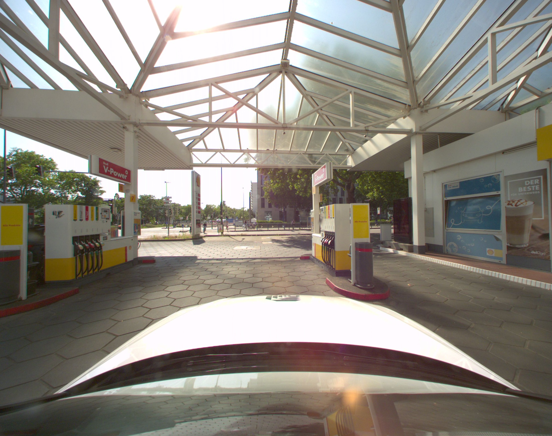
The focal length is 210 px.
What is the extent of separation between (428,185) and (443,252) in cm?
285

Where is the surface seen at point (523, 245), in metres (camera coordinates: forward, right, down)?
(5.77, 6.81, 0.80)

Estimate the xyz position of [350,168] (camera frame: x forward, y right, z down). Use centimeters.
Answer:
(1386, 475, -320)

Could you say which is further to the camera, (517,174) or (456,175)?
(456,175)

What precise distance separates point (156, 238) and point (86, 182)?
184 feet

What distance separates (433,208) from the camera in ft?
28.6

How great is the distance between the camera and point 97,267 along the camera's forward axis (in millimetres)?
5438

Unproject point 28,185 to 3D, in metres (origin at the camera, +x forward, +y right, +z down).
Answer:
(45.11, -54.91, -6.75)

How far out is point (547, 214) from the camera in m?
5.25

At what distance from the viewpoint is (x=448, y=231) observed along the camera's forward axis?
8057mm

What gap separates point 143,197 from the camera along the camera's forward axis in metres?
78.4

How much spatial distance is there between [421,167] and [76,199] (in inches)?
2833

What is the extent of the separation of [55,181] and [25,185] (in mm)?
8296

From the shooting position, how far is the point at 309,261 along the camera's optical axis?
301 inches

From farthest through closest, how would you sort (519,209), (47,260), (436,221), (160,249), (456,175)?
(160,249), (436,221), (456,175), (519,209), (47,260)

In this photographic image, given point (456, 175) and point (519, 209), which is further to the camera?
point (456, 175)

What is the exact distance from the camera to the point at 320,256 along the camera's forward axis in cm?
663

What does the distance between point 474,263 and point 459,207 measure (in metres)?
2.36

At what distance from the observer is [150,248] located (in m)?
12.2

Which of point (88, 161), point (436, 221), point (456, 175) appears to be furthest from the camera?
point (436, 221)

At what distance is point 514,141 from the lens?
19.1 feet

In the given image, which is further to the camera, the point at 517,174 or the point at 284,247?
the point at 284,247

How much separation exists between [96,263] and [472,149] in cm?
1182
